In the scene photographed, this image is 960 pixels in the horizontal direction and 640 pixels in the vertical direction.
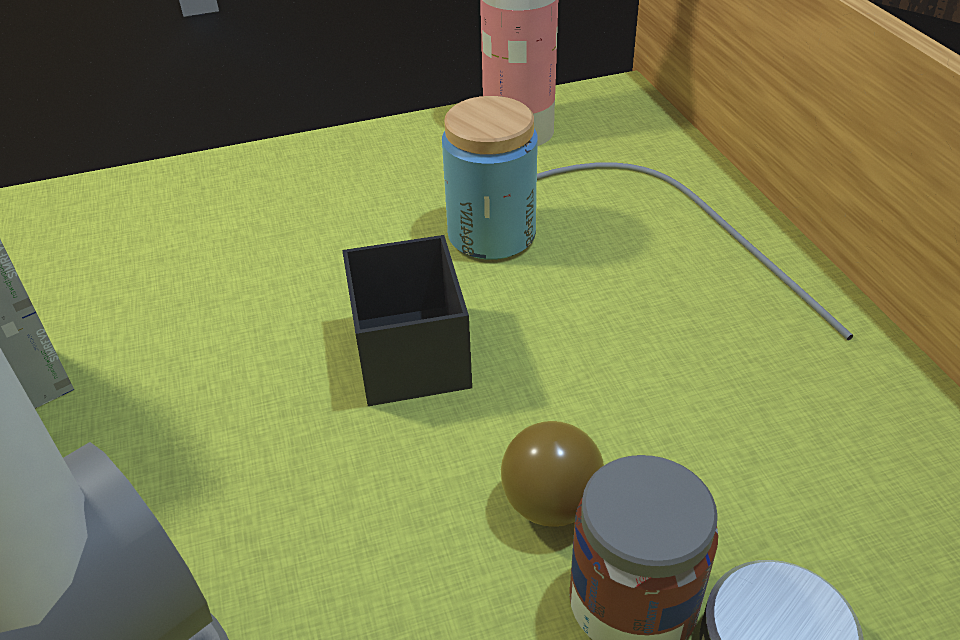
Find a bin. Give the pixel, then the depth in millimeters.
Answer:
[402, 297], 724 millimeters

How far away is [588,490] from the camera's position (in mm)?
480

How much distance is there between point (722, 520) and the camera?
1.902 feet

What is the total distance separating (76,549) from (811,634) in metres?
0.377

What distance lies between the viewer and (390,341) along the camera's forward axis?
62.4 centimetres

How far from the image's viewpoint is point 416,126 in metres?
0.969

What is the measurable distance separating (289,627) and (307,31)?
2.559 meters

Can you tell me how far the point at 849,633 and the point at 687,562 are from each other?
0.112m

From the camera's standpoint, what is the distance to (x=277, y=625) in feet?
1.749

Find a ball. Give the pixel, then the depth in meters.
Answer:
(549, 471), 0.538 meters

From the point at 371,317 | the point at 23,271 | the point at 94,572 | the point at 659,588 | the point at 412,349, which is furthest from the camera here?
the point at 23,271

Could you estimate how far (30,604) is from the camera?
351 mm

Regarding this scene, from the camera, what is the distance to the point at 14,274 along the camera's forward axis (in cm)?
60.5

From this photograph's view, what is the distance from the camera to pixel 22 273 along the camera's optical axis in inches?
31.30

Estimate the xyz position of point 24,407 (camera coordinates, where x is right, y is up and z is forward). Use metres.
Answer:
(-0.178, -0.034, 0.343)

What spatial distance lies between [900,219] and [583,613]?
0.402 m

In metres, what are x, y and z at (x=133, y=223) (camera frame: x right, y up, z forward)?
(-0.334, 0.093, 0.848)

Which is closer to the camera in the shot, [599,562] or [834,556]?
[599,562]

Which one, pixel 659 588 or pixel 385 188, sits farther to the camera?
pixel 385 188
